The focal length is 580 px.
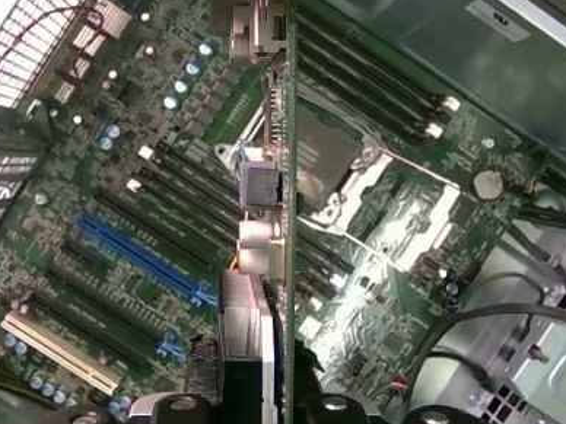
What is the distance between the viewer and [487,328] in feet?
1.378

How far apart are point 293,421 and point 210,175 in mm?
268

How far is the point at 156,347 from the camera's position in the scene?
1.249ft

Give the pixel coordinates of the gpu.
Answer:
(261, 319)

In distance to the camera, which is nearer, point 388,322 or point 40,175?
point 40,175

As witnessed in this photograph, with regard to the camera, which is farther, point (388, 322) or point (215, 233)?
point (388, 322)

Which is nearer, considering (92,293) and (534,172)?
(92,293)

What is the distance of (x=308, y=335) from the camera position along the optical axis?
39.3 centimetres

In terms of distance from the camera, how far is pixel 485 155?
39.6 cm

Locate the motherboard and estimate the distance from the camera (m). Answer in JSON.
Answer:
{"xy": [124, 150], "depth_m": 0.367}

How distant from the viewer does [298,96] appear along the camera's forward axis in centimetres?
37.7

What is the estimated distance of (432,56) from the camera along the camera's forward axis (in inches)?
14.25

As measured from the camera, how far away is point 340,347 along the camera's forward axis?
1.298ft

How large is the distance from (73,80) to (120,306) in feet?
0.491

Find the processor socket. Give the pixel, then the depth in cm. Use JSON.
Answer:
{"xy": [355, 172], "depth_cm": 38.2}

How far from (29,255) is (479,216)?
30.1cm

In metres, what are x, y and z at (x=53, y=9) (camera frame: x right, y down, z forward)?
(-0.106, -0.094, 0.253)

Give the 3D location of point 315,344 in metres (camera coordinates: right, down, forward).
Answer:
(0.021, 0.089, 0.394)

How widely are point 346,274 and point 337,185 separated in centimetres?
5.9

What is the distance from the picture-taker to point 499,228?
0.402m
